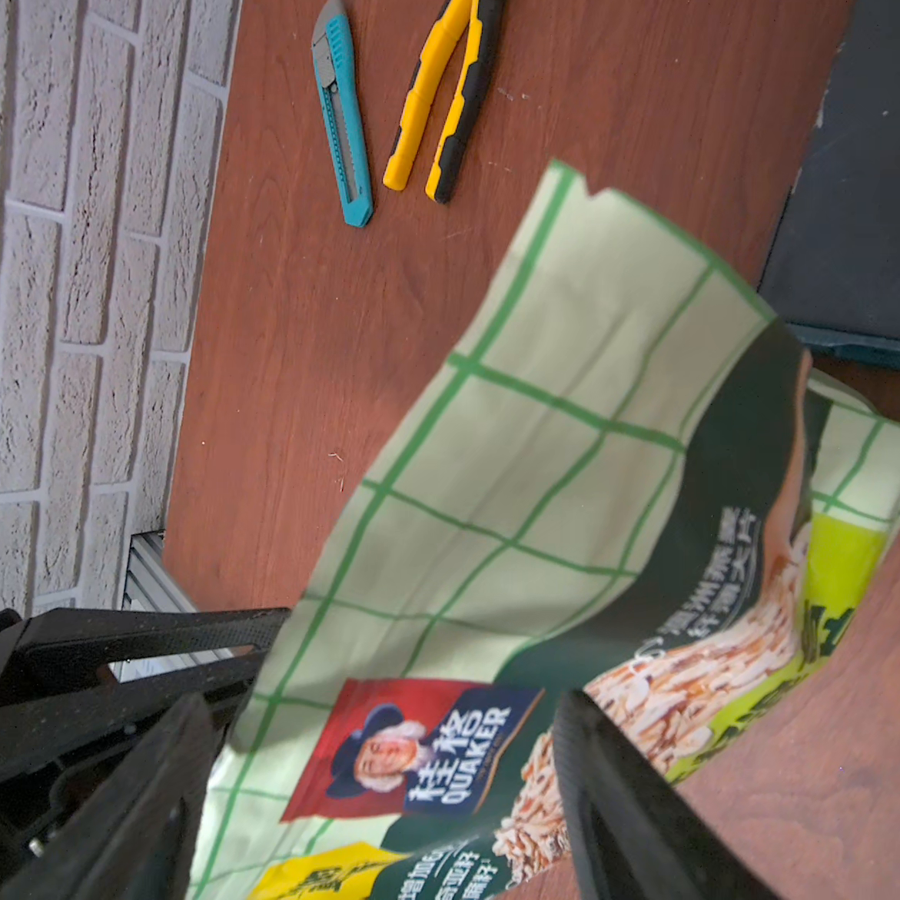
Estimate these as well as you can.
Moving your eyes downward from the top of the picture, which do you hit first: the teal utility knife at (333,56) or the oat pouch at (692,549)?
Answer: The teal utility knife
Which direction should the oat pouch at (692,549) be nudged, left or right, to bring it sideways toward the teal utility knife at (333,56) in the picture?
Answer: Left
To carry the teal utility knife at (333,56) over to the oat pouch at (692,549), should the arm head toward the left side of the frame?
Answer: No
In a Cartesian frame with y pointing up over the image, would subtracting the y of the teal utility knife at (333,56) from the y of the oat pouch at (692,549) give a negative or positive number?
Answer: Negative
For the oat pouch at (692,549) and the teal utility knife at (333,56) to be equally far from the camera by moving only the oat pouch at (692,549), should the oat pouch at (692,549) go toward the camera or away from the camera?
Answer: Away from the camera
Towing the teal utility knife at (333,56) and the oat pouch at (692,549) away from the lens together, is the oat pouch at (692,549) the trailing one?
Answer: Yes
